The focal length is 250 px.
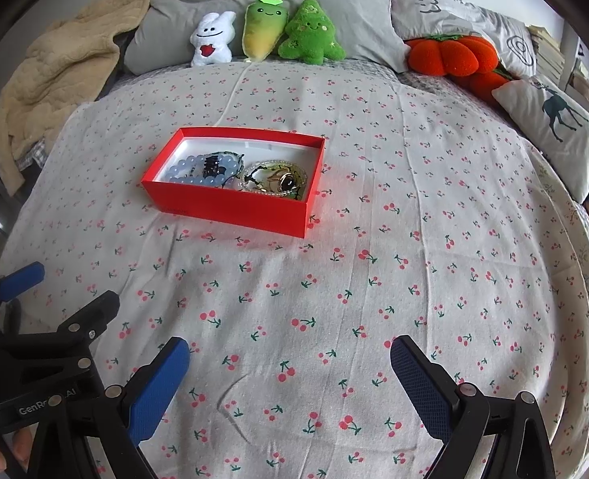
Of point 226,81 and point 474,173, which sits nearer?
point 474,173

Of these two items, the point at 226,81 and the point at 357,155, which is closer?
the point at 357,155

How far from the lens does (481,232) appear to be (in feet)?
0.821

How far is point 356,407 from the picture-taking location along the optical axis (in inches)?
5.94

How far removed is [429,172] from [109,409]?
0.390 meters

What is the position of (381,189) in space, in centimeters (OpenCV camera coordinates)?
(10.1, -6.1, 27.5)

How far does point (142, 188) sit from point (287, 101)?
0.852 feet

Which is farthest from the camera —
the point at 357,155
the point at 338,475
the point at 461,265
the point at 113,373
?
the point at 357,155

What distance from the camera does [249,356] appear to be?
179 millimetres

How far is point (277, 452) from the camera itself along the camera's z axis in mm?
126

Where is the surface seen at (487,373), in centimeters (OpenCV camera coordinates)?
(18.9, 12.0, 15.6)

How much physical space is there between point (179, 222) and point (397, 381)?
26.4 cm

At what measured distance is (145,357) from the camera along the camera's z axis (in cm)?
17.0

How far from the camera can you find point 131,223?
247mm

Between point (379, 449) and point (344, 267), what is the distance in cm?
16.1

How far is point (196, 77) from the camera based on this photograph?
0.399 meters

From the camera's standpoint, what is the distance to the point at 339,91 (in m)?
0.373

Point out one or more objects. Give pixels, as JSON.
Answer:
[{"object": "deer pillow", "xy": [557, 122]}, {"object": "orange pumpkin cushion", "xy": [449, 54]}]
